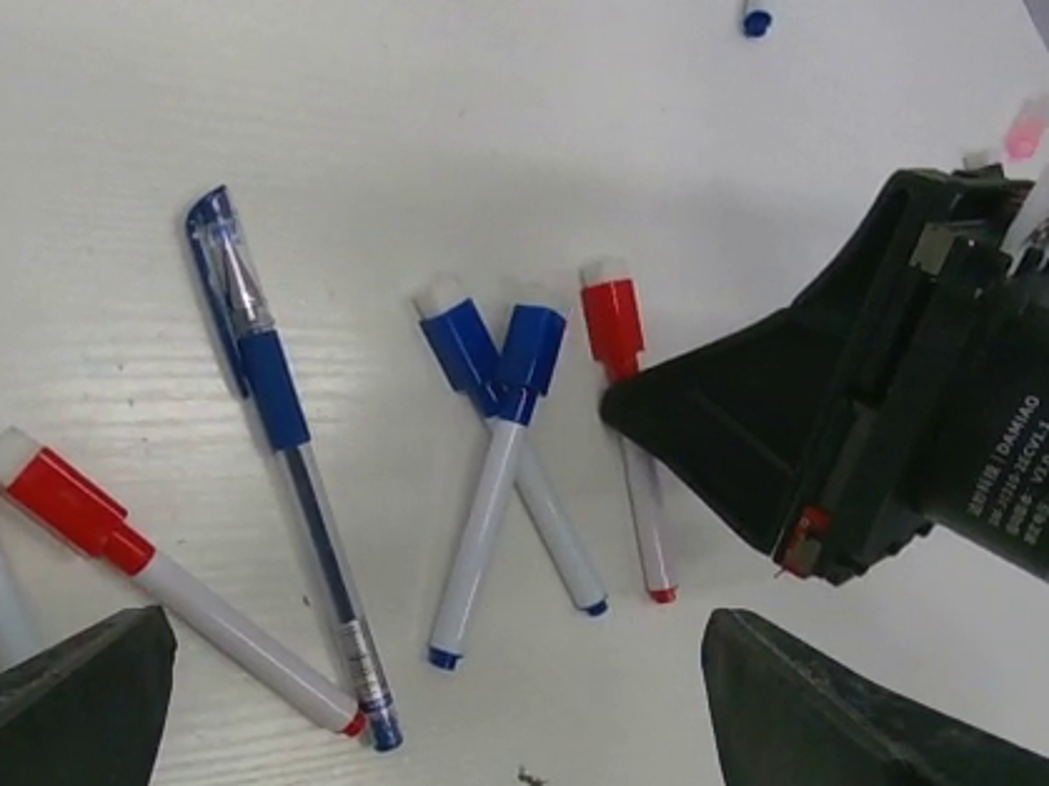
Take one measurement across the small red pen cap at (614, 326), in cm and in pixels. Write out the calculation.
Real size ≈ 4.0 cm
Edge pixels: (601, 259), (624, 377)
Apparent size = √((624 - 601)² + (377 - 259)²) = 120 px
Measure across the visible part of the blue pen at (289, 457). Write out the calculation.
Real size ≈ 14.6 cm
Edge pixels: (203, 198), (386, 749)
Apparent size = √((386 - 203)² + (749 - 198)²) = 581 px
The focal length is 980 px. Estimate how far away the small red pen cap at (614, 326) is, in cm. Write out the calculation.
Distance from the camera = focal length · real size / apparent size = 980 · 4.0 / 120 = 32.7 cm
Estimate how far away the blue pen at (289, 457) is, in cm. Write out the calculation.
Distance from the camera = focal length · real size / apparent size = 980 · 14.6 / 581 = 24.6 cm
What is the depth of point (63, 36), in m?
0.223
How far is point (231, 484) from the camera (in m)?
0.243
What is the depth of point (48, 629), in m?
0.217
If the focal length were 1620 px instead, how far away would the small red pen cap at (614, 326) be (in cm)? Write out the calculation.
Distance from the camera = focal length · real size / apparent size = 1620 · 4.0 / 120 = 54.0 cm
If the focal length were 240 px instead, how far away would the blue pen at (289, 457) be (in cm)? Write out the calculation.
Distance from the camera = focal length · real size / apparent size = 240 · 14.6 / 581 = 6.0 cm
